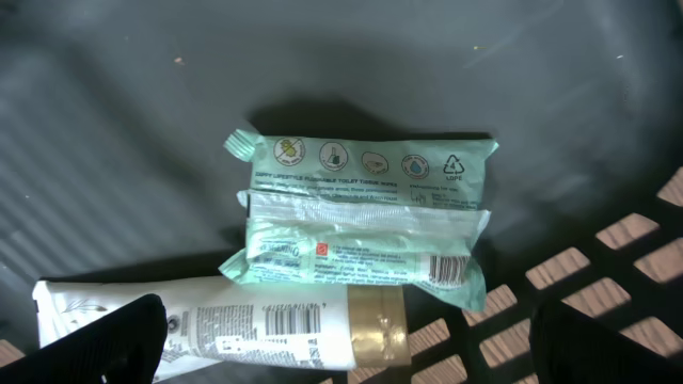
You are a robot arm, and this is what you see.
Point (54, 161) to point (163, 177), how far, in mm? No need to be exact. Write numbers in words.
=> fifty-eight millimetres
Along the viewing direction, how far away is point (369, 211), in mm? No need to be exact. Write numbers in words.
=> one hundred fifty-two millimetres
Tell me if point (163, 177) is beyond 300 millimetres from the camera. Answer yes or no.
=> no
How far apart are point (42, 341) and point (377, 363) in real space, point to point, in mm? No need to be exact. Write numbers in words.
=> one hundred ninety-six millimetres
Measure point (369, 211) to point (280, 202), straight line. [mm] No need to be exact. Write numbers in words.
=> thirty-nine millimetres
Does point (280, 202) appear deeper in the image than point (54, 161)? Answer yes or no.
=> no
